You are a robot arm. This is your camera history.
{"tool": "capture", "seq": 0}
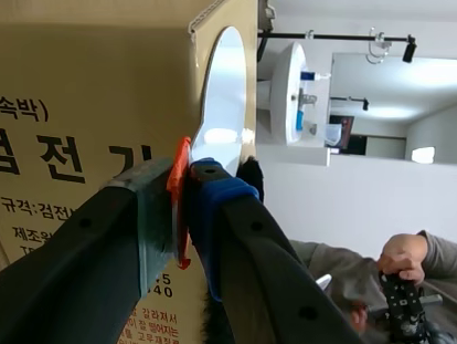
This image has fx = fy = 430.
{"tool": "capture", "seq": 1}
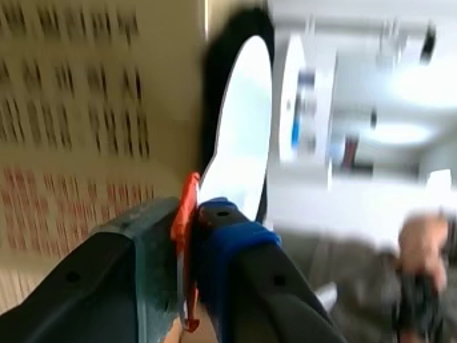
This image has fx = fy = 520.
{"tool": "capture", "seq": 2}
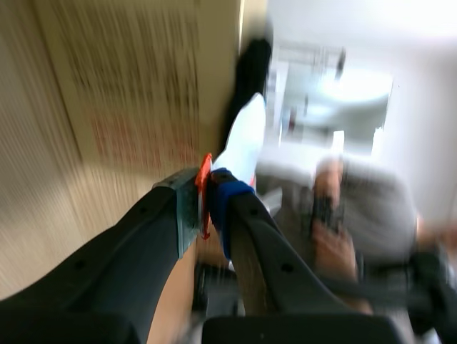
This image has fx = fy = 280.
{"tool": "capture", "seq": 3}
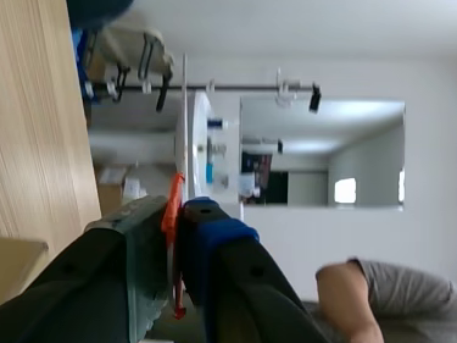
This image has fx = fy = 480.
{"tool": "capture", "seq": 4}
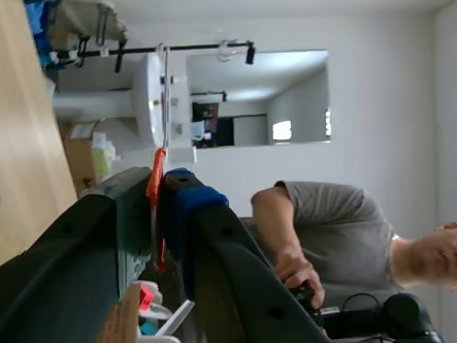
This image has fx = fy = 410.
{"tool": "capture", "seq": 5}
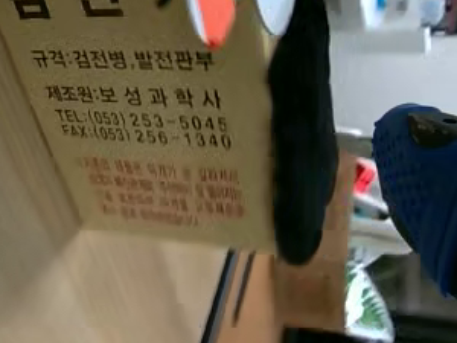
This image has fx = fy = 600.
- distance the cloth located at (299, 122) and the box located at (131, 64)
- 0.06 m or so.
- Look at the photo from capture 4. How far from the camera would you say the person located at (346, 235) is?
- Close to 1.05 m.
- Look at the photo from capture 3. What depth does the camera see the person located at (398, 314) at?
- It's 0.97 m away.
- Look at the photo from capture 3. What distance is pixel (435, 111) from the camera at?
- Roughly 2.61 m from the viewpoint.
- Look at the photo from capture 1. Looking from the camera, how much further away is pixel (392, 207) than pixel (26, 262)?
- Pixel (392, 207) is farther by 2.34 m.
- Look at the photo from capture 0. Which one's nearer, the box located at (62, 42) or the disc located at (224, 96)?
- The box is closer to the camera.
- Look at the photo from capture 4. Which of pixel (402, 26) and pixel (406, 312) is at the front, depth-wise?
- I'd say pixel (406, 312).
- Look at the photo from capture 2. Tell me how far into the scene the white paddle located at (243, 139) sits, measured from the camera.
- The white paddle located at (243, 139) sits about 0.16 m away.
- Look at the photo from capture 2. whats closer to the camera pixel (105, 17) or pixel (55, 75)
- Pixel (105, 17) is nearer the lens.
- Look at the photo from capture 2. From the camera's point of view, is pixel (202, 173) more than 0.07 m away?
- Yes
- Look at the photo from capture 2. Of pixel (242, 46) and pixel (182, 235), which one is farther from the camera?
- Pixel (242, 46).
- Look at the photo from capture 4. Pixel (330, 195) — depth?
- Its depth is about 1.04 m.
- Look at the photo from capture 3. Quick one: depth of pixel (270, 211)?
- Roughly 2.65 m from the viewpoint.
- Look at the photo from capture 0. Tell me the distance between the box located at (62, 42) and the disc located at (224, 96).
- They're about 0.06 m apart.
